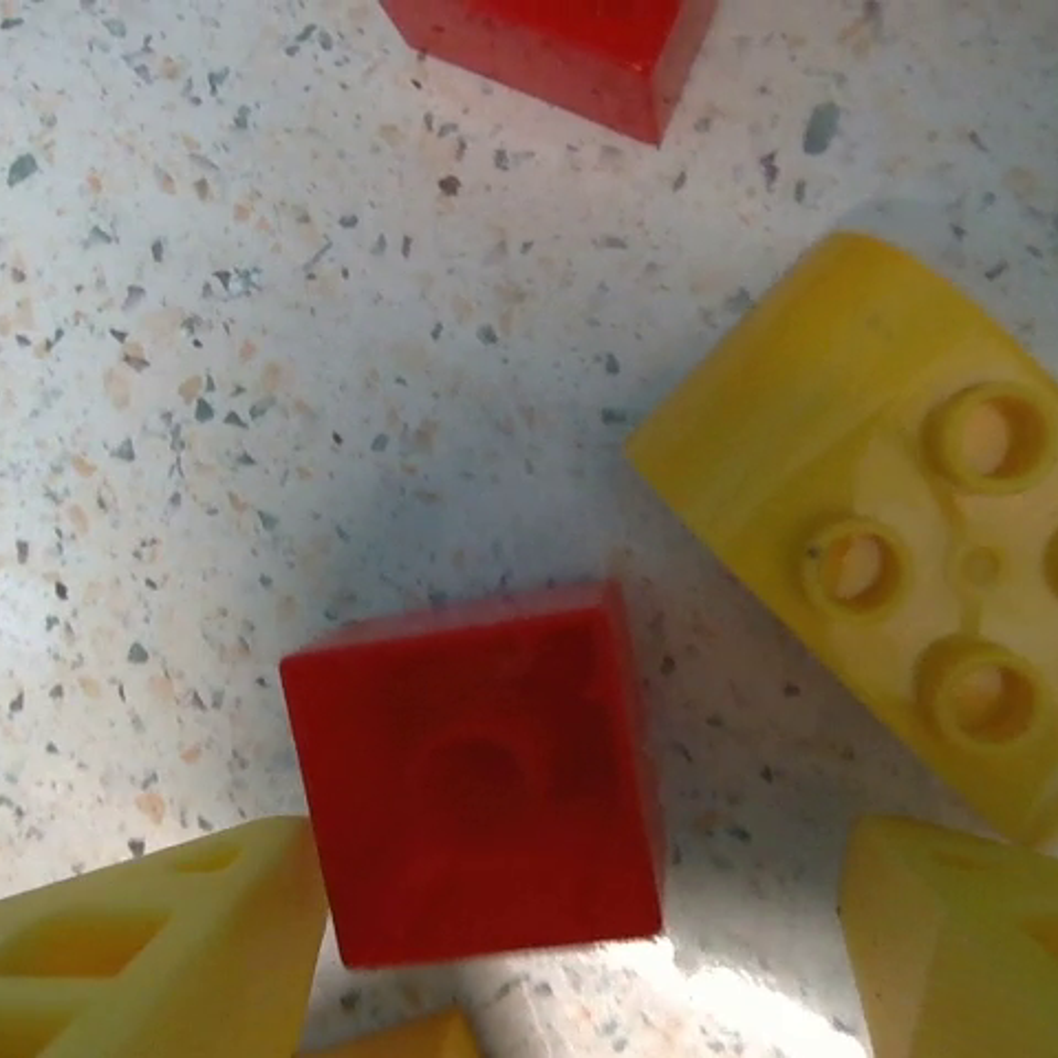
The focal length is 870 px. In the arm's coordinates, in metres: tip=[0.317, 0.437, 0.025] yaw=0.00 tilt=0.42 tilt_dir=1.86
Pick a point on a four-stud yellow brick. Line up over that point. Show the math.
Four-stud yellow brick: pixel (951, 541)
Spot straight below the gripper: (580, 858)
Gap right in the image ≈ 0.035 m
Gap up in the image ≈ 0.035 m
Image right, in the arm's axes = (cos(yaw), sin(yaw)) = (cos(0.00), sin(0.00)) = (1.000, 0.000)
Image up, in the arm's axes = (-sin(yaw), cos(yaw)) = (0.000, 1.000)
Move = gap right × image right + gap up × image up = 0.035 × (1.000, 0.000) + 0.035 × (0.000, 1.000) = (0.035, 0.035) m
New position = tip + move = (0.317, 0.437) + (0.035, 0.035) = (0.352, 0.472) m
Length of the move = √(0.035² + 0.035²) = 0.049 m
Lined up before the move (within 0.02 m)? 0.049 ≥ 0.02, so no
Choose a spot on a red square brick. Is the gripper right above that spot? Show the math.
Red square brick: pixel (472, 772)
Spot straight below the gripper: (580, 858)
Gap right in the image ≈ -0.008 m
Gap up in the image ≈ 0.014 m
Image right, in the arm's axes = (cos(yaw), sin(yaw)) = (cos(0.00), sin(0.00)) = (1.000, 0.000)
Image up, in the arm's axes = (-sin(yaw), cos(yaw)) = (0.000, 1.000)
Move = gap right × image right + gap up × image up = -0.008 × (1.000, 0.000) + 0.014 × (0.000, 1.000) = (-0.008, 0.014) m
New position = tip + move = (0.317, 0.437) + (-0.008, 0.014) = (0.309, 0.451) m
Length of the move = √((-0.008)² + 0.014²) = 0.016 m
Lined up (within 0.02 m)? 0.016 < 0.02, so yes
